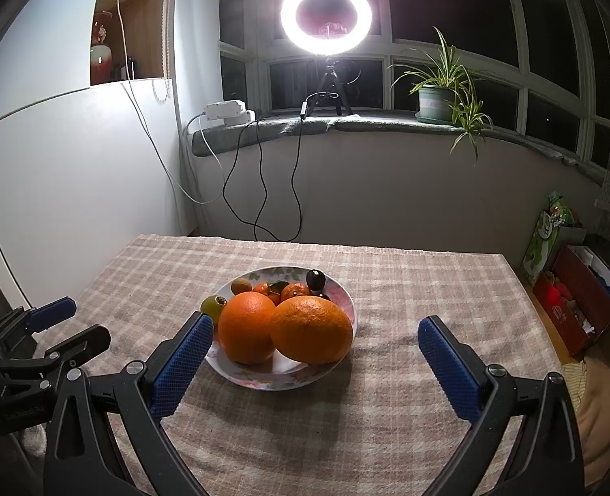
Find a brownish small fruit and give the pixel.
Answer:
(241, 288)

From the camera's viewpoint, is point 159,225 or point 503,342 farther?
point 159,225

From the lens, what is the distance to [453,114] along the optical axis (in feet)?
1.51

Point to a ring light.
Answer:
(326, 21)

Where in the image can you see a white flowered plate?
(344,301)

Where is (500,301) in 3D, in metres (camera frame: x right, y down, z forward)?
(0.288, 0.080, 0.280)

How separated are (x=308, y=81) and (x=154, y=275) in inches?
51.35

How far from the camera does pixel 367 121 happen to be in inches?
22.05

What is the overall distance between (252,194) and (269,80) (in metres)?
0.94

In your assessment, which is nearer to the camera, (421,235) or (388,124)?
(388,124)

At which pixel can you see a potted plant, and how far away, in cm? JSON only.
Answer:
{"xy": [438, 99], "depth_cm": 51.5}

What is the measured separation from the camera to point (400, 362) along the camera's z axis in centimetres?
23.6

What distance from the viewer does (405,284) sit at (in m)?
0.34

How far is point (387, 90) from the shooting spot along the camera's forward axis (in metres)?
1.09

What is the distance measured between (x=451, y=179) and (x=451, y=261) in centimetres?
33.5

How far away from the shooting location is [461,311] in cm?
28.1

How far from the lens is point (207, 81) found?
2.380ft

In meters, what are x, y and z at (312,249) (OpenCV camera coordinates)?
(0.013, 0.002, 0.437)

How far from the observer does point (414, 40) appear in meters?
0.87

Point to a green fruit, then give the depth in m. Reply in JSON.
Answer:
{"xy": [213, 305], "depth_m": 0.258}

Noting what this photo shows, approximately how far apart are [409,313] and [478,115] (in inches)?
16.58

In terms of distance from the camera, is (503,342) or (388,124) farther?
(388,124)

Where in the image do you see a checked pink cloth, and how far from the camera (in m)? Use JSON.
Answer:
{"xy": [352, 427], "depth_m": 0.180}
